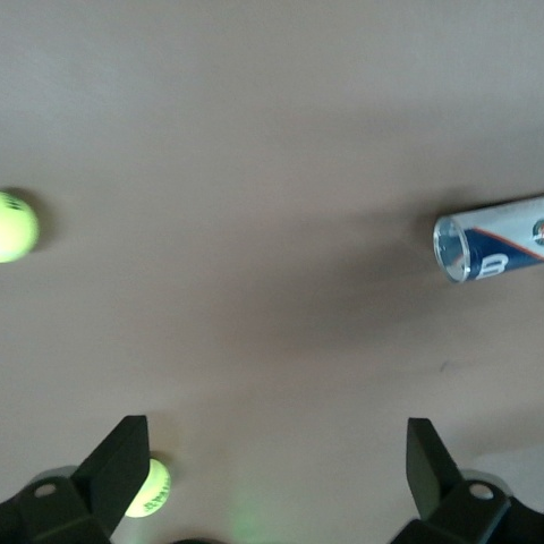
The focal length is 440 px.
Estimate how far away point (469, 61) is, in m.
0.456
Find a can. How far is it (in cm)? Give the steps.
Location: (517, 234)
Edges: (521, 199), (535, 265)
Size in the image = sqrt((535 - 521)^2 + (265 - 199)^2) = 67 px
Physical size ≈ 7.3 cm
Distance = focal length * physical size / size in the image = 440 * 7.3 / 67 = 47.9 cm
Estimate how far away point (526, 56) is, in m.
0.462
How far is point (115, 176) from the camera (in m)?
0.442
